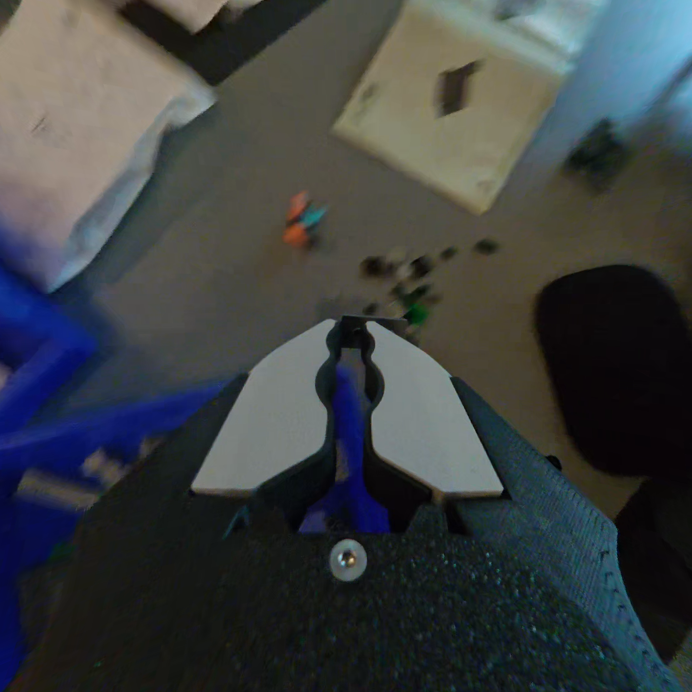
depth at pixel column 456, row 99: 12.3 inches
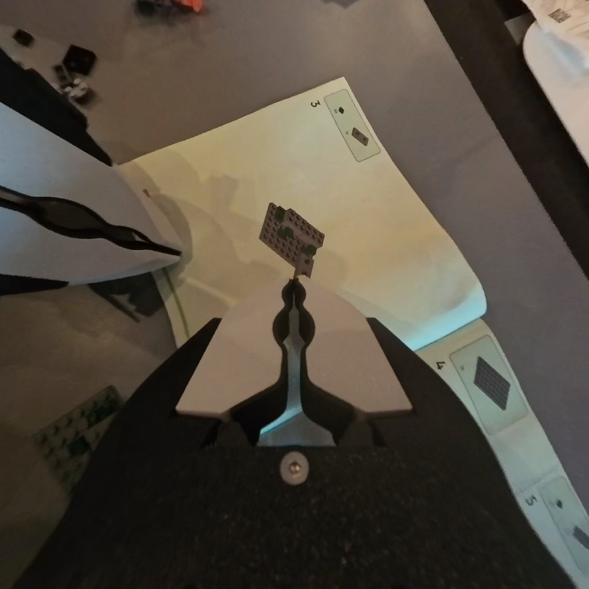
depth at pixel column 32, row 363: 5.9 inches
